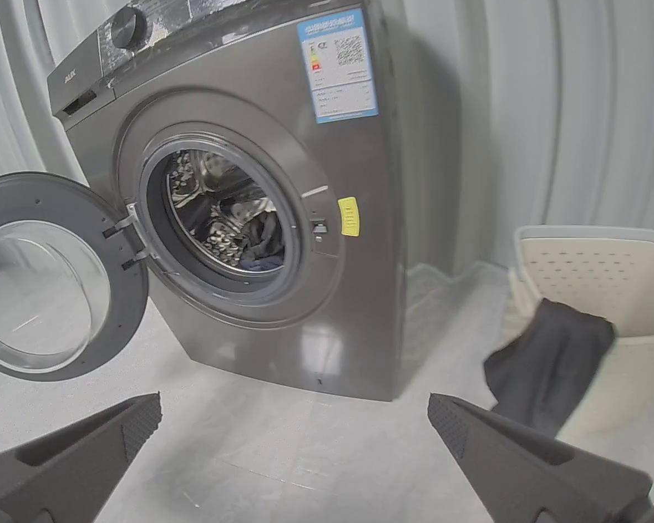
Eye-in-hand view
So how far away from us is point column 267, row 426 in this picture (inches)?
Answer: 24.5 inches
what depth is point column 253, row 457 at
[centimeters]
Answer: 56.1 centimeters
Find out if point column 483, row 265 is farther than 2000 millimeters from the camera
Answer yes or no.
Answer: no
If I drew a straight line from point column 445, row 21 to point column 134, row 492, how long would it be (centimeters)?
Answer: 133.9 centimeters
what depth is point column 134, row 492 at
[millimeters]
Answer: 475 millimeters
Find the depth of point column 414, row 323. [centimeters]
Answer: 82.5 centimeters
